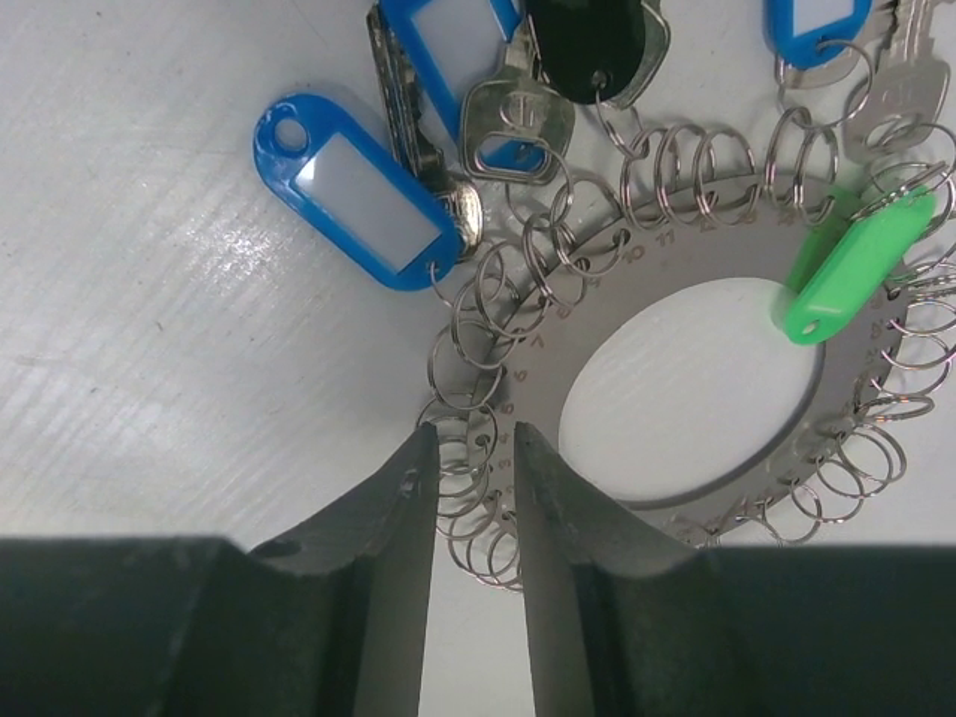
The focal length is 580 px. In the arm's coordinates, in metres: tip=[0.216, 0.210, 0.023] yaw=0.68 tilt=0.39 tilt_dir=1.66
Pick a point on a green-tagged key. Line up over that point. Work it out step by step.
Green-tagged key: at (877, 239)
Where the gripper would land: (466, 411)
Error right in the image ≈ 0.105 m
Error up in the image ≈ 0.044 m
Image right, in the arm's axes = (cos(yaw), sin(yaw)) = (cos(0.68), sin(0.68)) = (0.778, 0.629)
Image up, in the arm's axes = (-sin(yaw), cos(yaw)) = (-0.629, 0.778)
Move = error right × image right + error up × image up = 0.105 × (0.778, 0.629) + 0.044 × (-0.629, 0.778) = (0.054, 0.100) m
New position = tip + move = (0.216, 0.210) + (0.054, 0.100) = (0.270, 0.310) m
Length of the move = √(0.054² + 0.100²) = 0.114 m
Lined up before the move (within 0.02 m)? 0.114 ≥ 0.02, so no
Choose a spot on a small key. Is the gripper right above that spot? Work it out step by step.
Small key: at (510, 105)
Where the gripper would land: (466, 411)
Error right in the image ≈ 0.010 m
Error up in the image ≈ 0.076 m
Image right, in the arm's axes = (cos(yaw), sin(yaw)) = (cos(0.68), sin(0.68)) = (0.778, 0.629)
Image up, in the arm's axes = (-sin(yaw), cos(yaw)) = (-0.629, 0.778)
Move = error right × image right + error up × image up = 0.010 × (0.778, 0.629) + 0.076 × (-0.629, 0.778) = (-0.040, 0.065) m
New position = tip + move = (0.216, 0.210) + (-0.040, 0.065) = (0.176, 0.275) m
Length of the move = √((-0.040)² + 0.065²) = 0.076 m
Lined up (within 0.02 m)? 0.076 ≥ 0.02, so no
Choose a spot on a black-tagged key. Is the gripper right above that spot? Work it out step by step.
Black-tagged key: at (589, 38)
Where the gripper would land: (466, 411)
Error right in the image ≈ 0.025 m
Error up in the image ≈ 0.088 m
Image right, in the arm's axes = (cos(yaw), sin(yaw)) = (cos(0.68), sin(0.68)) = (0.778, 0.629)
Image up, in the arm's axes = (-sin(yaw), cos(yaw)) = (-0.629, 0.778)
Move = error right × image right + error up × image up = 0.025 × (0.778, 0.629) + 0.088 × (-0.629, 0.778) = (-0.036, 0.084) m
New position = tip + move = (0.216, 0.210) + (-0.036, 0.084) = (0.180, 0.294) m
Length of the move = √((-0.036)² + 0.084²) = 0.091 m
Lined up (within 0.02 m)? 0.091 ≥ 0.02, so no
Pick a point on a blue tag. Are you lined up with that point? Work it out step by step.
Blue tag: at (323, 165)
Where the gripper would land: (466, 411)
Error right in the image ≈ -0.028 m
Error up in the image ≈ 0.067 m
Image right, in the arm's axes = (cos(yaw), sin(yaw)) = (cos(0.68), sin(0.68)) = (0.778, 0.629)
Image up, in the arm's axes = (-sin(yaw), cos(yaw)) = (-0.629, 0.778)
Move = error right × image right + error up × image up = -0.028 × (0.778, 0.629) + 0.067 × (-0.629, 0.778) = (-0.064, 0.035) m
New position = tip + move = (0.216, 0.210) + (-0.064, 0.035) = (0.152, 0.245) m
Length of the move = √((-0.064)² + 0.035²) = 0.073 m
Lined up (within 0.02 m)? 0.073 ≥ 0.02, so no
